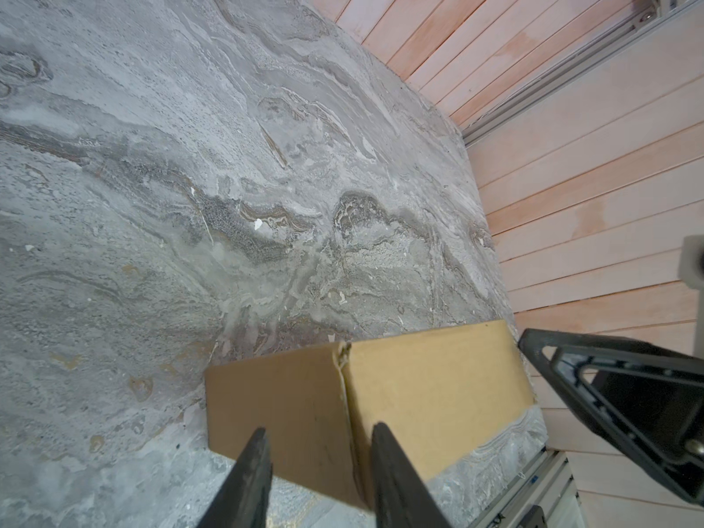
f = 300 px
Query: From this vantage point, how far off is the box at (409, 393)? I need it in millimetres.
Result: approx. 121 mm
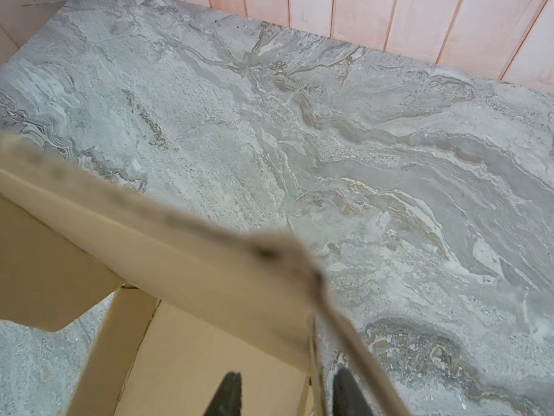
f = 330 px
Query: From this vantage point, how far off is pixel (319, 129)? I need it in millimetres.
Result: approx. 389 mm
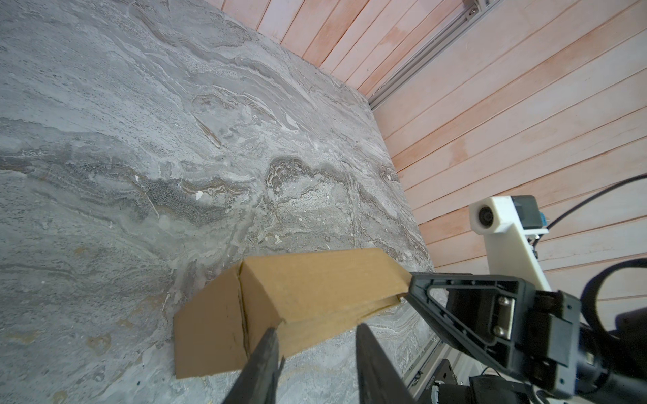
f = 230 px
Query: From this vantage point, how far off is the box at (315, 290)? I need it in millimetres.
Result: approx. 137 mm
